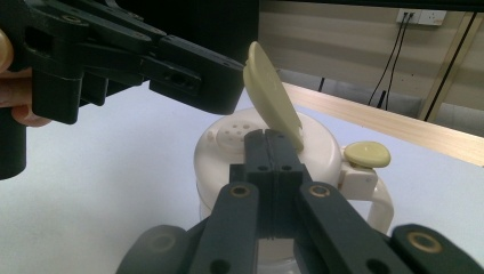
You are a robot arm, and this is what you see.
Q1. Relative to the camera, where is the lid? Axes are x right, y down, z forward; units are inches.
A1. -0.2, 0.2, 4.3

